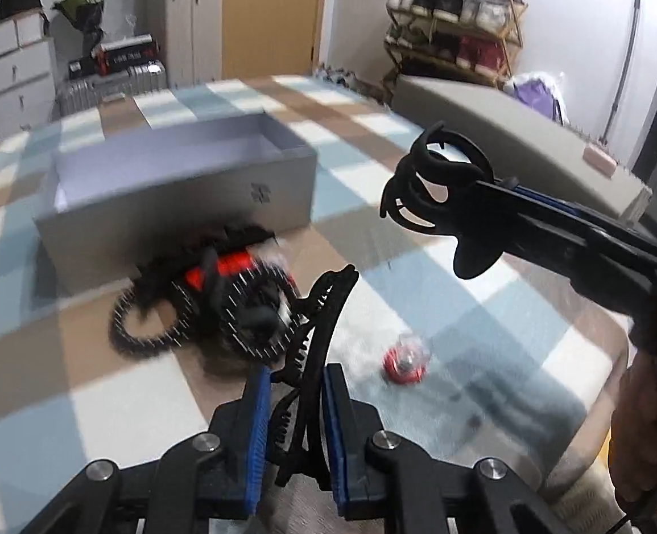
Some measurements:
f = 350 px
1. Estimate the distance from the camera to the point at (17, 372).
about 5.4 in
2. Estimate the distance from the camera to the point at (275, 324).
about 6.5 in
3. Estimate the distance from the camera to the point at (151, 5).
about 49.6 in
